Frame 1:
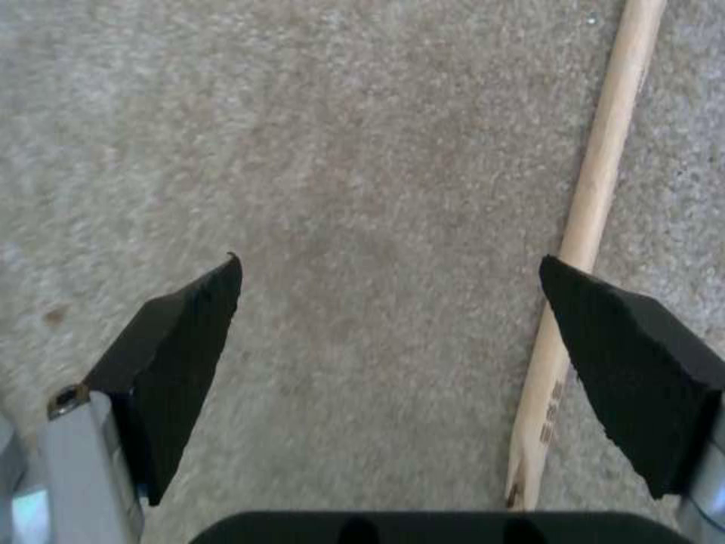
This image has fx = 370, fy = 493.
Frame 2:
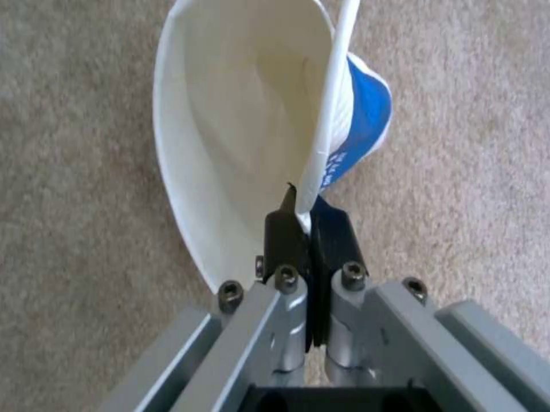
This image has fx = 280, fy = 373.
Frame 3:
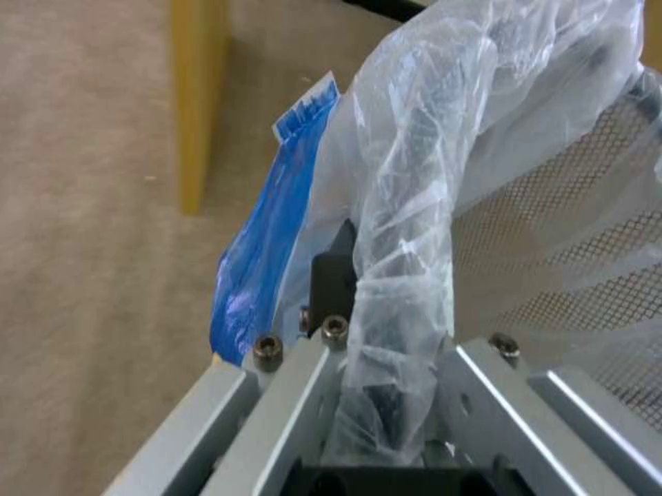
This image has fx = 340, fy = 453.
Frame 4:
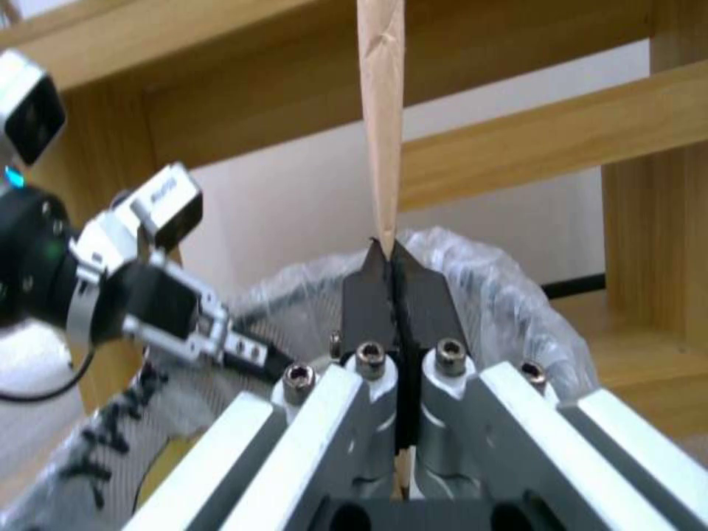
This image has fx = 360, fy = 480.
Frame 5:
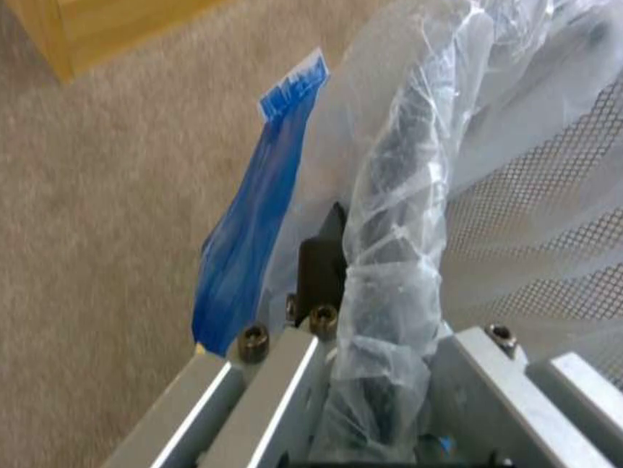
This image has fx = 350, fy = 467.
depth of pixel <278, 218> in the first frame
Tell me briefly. About 18.4 cm from the camera.
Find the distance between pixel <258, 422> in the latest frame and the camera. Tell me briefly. Close to 7.4 cm.
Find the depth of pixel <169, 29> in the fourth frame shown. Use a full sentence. Pixel <169, 29> in the fourth frame shown sits about 59.3 cm away.
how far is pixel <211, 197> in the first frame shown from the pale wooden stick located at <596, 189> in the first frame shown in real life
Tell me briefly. Just about 18.5 cm.
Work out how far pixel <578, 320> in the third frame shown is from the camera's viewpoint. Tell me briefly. That's 20.6 cm.
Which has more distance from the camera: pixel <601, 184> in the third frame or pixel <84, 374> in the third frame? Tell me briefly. Looks like pixel <84, 374> in the third frame.
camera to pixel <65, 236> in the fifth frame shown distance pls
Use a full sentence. Pixel <65, 236> in the fifth frame shown sits about 40.5 cm away.
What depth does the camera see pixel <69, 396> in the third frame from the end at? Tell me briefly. Close to 38.7 cm.
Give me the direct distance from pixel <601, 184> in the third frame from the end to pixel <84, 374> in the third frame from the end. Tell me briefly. It comes to 51.2 cm.
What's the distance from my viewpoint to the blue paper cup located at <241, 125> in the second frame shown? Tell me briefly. Looks like 15.9 cm.
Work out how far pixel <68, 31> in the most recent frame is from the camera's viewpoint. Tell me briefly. It's about 42.3 cm away.
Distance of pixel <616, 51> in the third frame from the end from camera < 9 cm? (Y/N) N
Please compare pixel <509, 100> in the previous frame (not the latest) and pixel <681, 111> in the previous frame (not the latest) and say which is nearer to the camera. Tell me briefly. Closer: pixel <681, 111> in the previous frame (not the latest)
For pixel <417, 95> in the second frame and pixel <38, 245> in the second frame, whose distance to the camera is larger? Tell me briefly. Farther: pixel <417, 95> in the second frame
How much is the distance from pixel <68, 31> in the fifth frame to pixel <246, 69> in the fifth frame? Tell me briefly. Best guess: 24.0 cm.
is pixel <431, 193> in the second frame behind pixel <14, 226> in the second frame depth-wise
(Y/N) Y
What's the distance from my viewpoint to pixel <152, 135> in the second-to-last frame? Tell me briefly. About 94.7 cm.
